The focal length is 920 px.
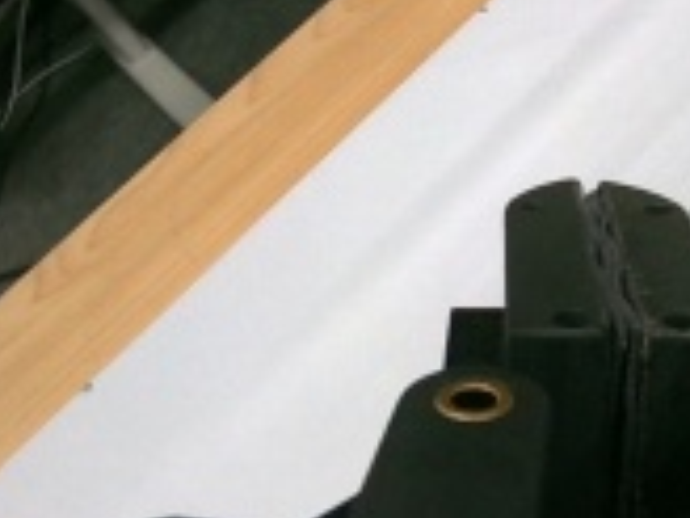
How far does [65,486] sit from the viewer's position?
31.6 centimetres

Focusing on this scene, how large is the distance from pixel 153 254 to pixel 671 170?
213mm

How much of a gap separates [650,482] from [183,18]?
176.8cm

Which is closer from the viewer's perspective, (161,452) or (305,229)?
(161,452)

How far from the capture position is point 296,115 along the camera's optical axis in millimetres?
402

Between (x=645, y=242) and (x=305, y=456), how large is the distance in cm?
19.5

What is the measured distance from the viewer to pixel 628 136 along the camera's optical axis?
290 mm

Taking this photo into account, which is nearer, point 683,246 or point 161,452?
point 683,246

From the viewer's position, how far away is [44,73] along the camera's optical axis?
1824 millimetres

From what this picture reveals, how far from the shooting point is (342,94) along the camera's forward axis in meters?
0.40

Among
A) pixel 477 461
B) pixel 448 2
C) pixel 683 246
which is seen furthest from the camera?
pixel 448 2

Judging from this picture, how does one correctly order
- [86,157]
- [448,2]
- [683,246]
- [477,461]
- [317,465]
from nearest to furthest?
[477,461] → [683,246] → [317,465] → [448,2] → [86,157]

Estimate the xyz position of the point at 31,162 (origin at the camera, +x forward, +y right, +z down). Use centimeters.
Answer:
(171.6, -52.4, -16.4)

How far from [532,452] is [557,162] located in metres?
0.24

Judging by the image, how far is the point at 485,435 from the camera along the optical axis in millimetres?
72

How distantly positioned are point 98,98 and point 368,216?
1498 mm

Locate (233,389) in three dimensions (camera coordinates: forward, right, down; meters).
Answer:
(0.306, -0.034, 0.042)

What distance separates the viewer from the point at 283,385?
0.30 m

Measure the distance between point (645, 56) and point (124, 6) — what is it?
1.70 m

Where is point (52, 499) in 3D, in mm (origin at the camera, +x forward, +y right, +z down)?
(315, -92, 78)

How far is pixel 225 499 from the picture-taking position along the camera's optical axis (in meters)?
0.28

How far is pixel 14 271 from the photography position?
1.56 metres
